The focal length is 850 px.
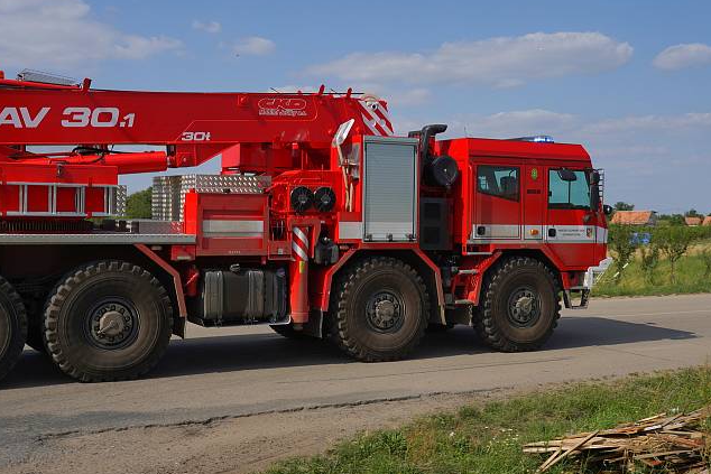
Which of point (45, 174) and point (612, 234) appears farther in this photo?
point (612, 234)

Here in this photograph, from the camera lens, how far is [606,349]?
1230 cm

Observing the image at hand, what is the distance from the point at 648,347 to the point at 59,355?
8.17 metres

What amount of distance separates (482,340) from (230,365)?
139 inches

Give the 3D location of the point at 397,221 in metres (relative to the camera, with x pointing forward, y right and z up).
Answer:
(10.98, 0.54, 0.20)

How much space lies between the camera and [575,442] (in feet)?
19.7

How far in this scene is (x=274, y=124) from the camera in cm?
1100

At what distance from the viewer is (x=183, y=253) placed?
9.90m

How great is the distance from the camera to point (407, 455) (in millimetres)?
6328

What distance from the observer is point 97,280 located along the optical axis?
30.5 feet

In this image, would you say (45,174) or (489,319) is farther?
(489,319)

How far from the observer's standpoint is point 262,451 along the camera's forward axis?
674 centimetres

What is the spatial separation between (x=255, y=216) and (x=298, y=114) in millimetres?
1664

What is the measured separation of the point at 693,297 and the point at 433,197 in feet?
39.6

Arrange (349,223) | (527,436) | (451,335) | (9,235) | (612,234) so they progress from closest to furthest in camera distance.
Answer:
(527,436)
(9,235)
(349,223)
(451,335)
(612,234)

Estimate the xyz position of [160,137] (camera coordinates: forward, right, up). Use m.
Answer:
(10.48, -2.39, 1.23)

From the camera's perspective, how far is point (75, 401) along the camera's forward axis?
27.5 feet

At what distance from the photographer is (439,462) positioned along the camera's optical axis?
20.3ft

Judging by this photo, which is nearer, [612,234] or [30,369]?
[30,369]

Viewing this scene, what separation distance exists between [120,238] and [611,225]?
2405 centimetres

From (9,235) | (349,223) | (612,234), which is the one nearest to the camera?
(9,235)

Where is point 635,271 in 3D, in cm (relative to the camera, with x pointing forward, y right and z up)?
(2622, 867, -108)

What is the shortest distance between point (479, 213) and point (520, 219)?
70 cm
